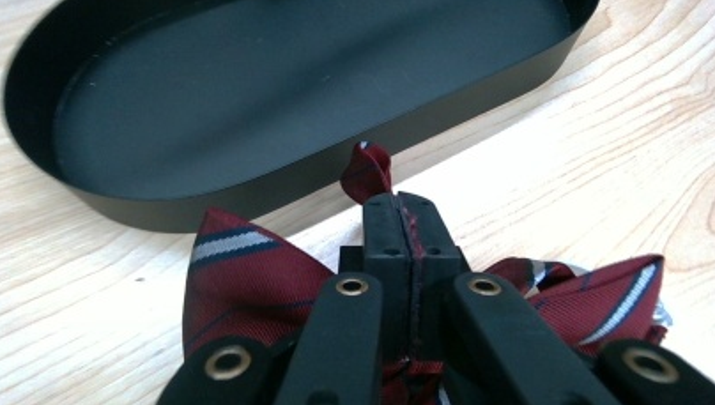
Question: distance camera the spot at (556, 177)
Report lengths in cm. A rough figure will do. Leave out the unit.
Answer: 18

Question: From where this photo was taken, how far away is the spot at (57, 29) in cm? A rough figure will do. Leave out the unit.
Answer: 19

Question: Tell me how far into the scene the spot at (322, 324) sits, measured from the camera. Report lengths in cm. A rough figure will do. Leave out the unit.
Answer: 6

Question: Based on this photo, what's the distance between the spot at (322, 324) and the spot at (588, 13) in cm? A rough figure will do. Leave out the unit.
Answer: 22

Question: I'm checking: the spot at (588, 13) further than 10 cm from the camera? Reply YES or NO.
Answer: YES

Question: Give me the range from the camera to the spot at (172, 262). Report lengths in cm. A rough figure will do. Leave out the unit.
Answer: 16

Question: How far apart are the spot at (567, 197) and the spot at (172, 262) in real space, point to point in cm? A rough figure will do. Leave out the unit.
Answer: 17

